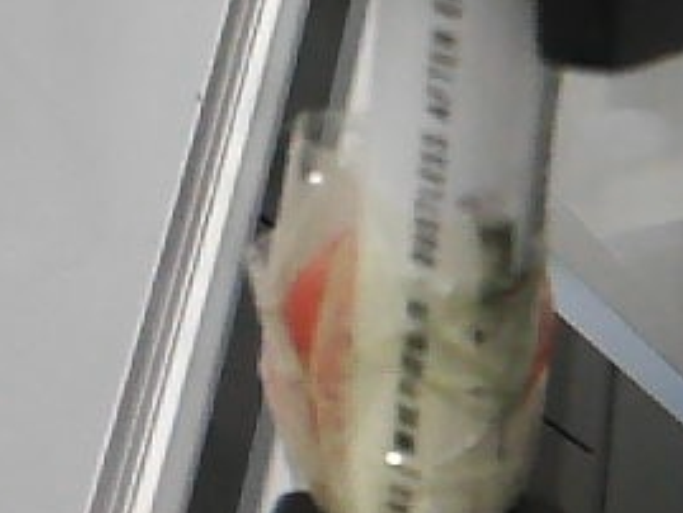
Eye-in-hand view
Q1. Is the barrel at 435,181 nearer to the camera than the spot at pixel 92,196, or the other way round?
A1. The barrel at 435,181 is in front.

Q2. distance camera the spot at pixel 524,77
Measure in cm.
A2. It's 8.4 cm away.

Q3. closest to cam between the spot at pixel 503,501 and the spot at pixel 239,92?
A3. The spot at pixel 503,501, by the look of it.

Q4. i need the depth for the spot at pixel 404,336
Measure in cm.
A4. Approximately 9.3 cm.

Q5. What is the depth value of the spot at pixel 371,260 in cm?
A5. 9.1 cm, roughly.

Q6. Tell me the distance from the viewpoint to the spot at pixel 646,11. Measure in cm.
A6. The camera is 7.0 cm from the spot at pixel 646,11.

